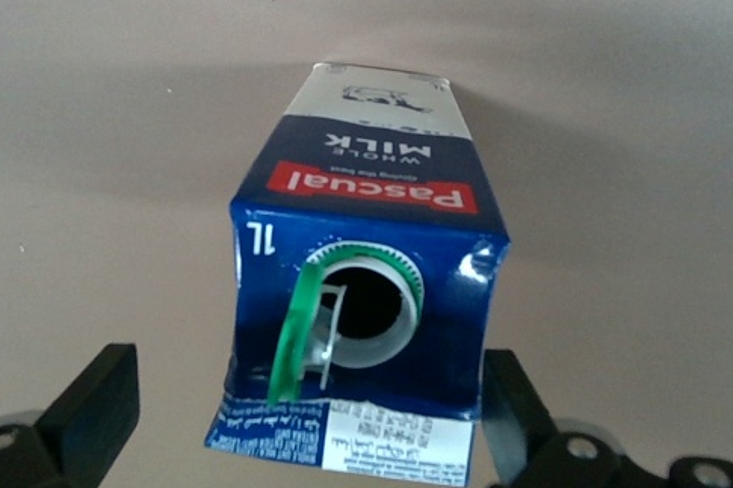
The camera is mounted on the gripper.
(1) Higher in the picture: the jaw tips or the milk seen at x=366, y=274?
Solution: the milk seen at x=366, y=274
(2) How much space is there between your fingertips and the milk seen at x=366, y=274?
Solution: 1.6in
